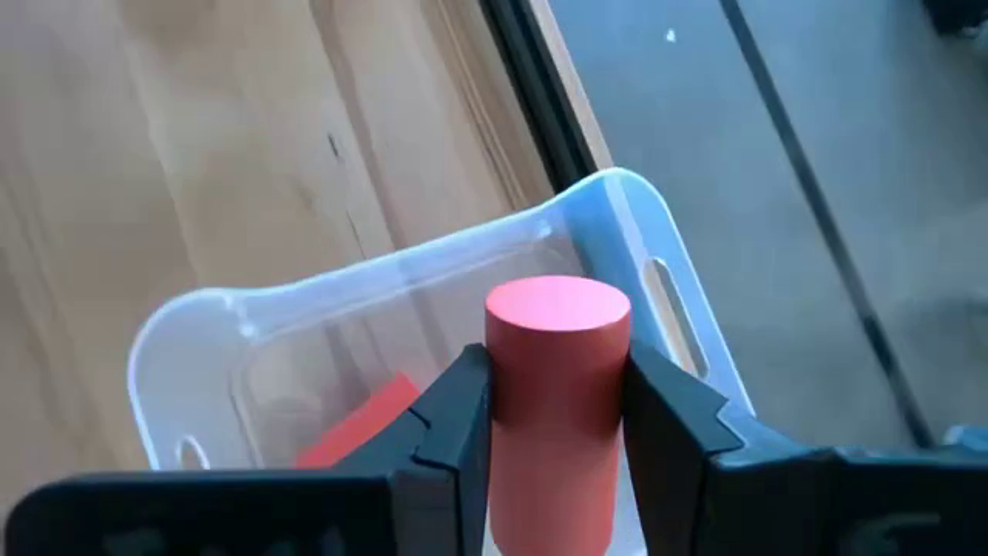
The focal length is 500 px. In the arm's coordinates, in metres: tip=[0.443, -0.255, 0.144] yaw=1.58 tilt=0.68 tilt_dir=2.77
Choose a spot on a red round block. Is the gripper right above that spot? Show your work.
Red round block: at (556, 331)
Where the gripper would land: (550, 364)
Offset right in the image ≈ -0.009 m
Offset up in the image ≈ 0.003 m
Image right, in the arm's axes = (cos(yaw), sin(yaw)) = (cos(1.58), sin(1.58)) = (-0.009, 1.000)
Image up, in the arm's axes = (-sin(yaw), cos(yaw)) = (-1.000, -0.009)
Move = offset right × image right + offset up × image up = -0.009 × (-0.009, 1.000) + 0.003 × (-1.000, -0.009) = (-0.003, -0.009) m
Target = tip + move = (0.443, -0.255) + (-0.003, -0.009) = (0.440, -0.264) m
Distance to move = √((-0.003)² + (-0.009)²) = 0.009 m
Lined up (within 0.02 m)? 0.009 < 0.02, so yes
